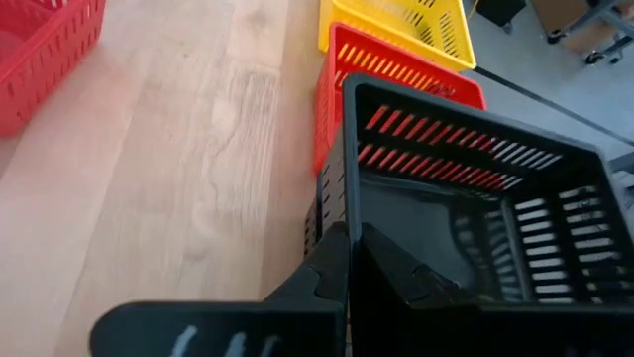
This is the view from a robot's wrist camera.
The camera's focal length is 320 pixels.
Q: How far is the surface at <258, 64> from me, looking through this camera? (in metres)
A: 0.261 metres.
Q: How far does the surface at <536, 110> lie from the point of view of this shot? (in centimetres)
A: 215.9 centimetres.
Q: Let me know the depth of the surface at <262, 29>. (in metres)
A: 0.277 metres.
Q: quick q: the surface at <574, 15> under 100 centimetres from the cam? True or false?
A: False.
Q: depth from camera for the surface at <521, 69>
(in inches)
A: 90.8 inches.
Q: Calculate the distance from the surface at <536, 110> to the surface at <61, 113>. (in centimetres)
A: 259.4 centimetres.
